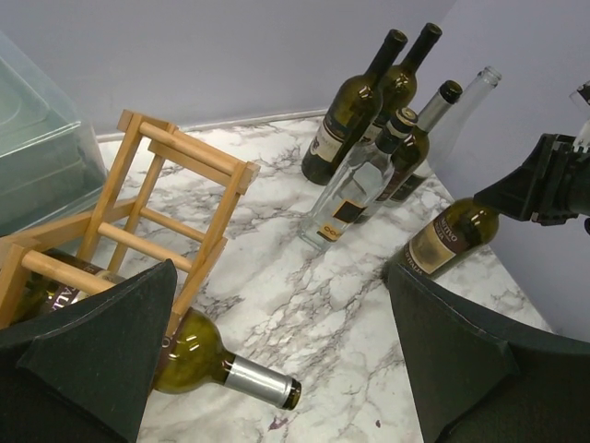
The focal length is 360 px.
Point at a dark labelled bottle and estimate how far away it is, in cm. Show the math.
Pixel: (466, 226)
Opposite edges: (424, 227), (455, 265)
Apparent span = sqrt((455 - 424)^2 + (265 - 227)^2) = 49 px
Actual span ≈ 7.1 cm
Depth = focal length * actual span / apparent span = 360 * 7.1 / 49 = 52.2 cm
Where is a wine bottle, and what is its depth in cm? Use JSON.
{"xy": [412, 151], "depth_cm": 54.1}
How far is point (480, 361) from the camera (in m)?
0.075
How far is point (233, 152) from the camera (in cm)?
67.1
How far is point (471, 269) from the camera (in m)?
0.728
